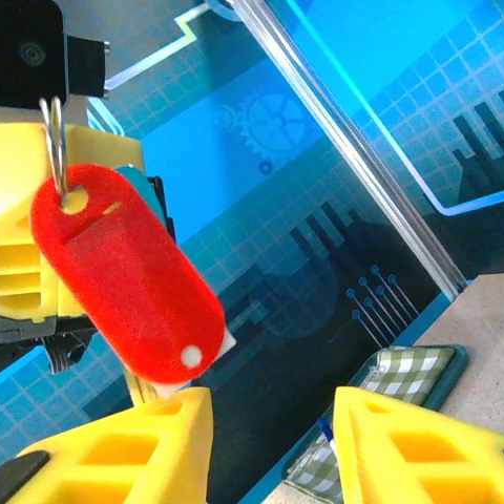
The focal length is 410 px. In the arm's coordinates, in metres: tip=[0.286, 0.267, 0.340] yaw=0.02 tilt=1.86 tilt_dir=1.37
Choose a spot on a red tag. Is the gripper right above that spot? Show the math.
Red tag: at (128, 275)
Where the gripper would land: (272, 408)
Offset right in the picture ≈ 0.000 m
Offset up in the picture ≈ -0.017 m, after correcting for the viewing angle (in raw pixels, the point is above the landing spot)
Picture right, in the arm's axes = (cos(yaw), sin(yaw)) = (cos(0.02), sin(0.02)) = (1.000, 0.020)
Picture up, in the arm's axes = (-sin(yaw), cos(yaw)) = (-0.020, 1.000)
Move = offset right · picture right + offset up · picture up = 0.000 · (1.000, 0.020) + (-0.017) · (-0.020, 1.000) = (0.000, -0.017) m
Target = tip + move = (0.286, 0.267) + (0.000, -0.017) = (0.286, 0.250) m
Length of the move = √(0.000² + (-0.017)²) = 0.017 m
Lined up (within 0.02 m)? 0.017 < 0.02, so yes
